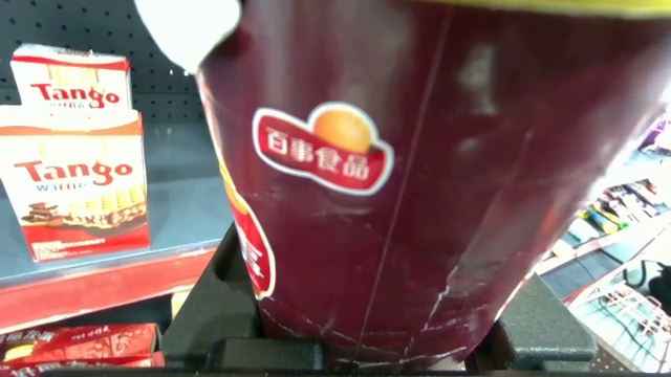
Which is further into the scene, point <77, 133> or point <150, 268>? Tell me briefly.
It would be point <150, 268>.
What distance is point <58, 254> from the camera at? Tell me briefly.
Around 35.6 cm.
Is it more than 20 cm from the camera to point <47, 293>?
Yep.
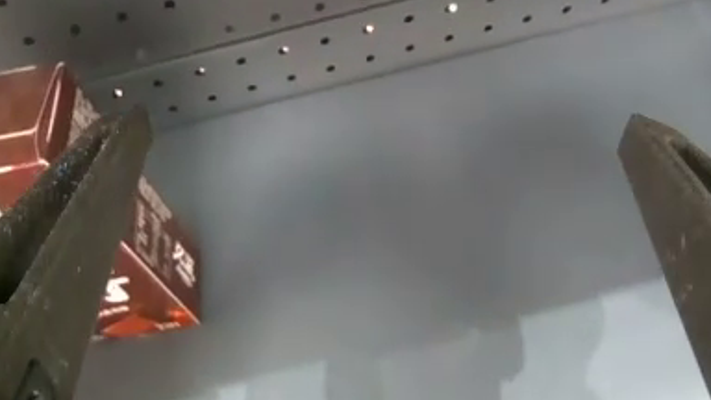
Which is further into the scene, point <193, 121> or point <371, 286>? Tell me briefly.
It would be point <193, 121>.
What distance is point <561, 256> from the camera at? Tell me briefly.
Around 30.8 cm.
Is it more than 68 cm from the camera to point <686, 397>?
Nope.
